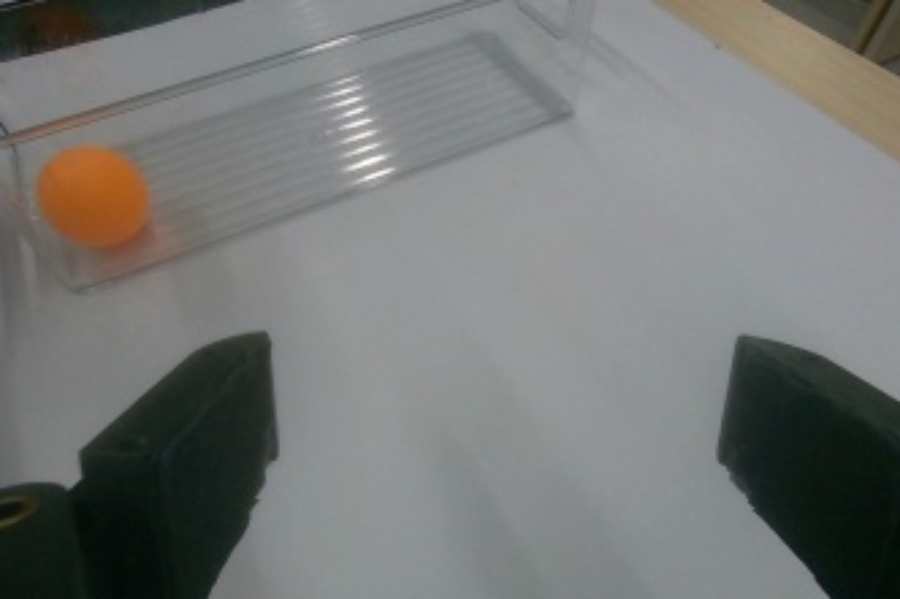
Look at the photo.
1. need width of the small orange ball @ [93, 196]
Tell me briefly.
Somewhere near 43 mm.
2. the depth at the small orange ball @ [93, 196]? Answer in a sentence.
The small orange ball @ [93, 196] sits about 225 mm away.
